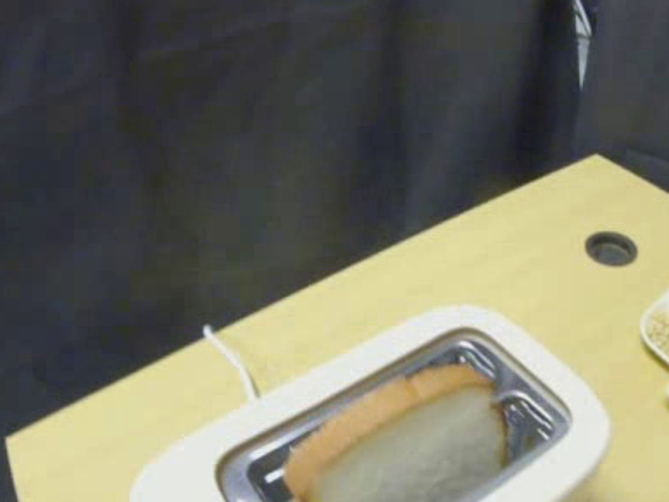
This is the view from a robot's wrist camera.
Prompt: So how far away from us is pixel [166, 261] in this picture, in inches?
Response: ~28.8 inches.

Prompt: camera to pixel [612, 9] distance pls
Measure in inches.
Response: ~23.8 inches.

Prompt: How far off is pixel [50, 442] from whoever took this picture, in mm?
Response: ~466 millimeters.

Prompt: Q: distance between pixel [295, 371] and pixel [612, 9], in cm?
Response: ~62.4 centimeters.

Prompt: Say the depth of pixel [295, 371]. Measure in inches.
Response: ~18.9 inches.

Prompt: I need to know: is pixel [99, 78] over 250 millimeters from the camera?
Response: Yes.

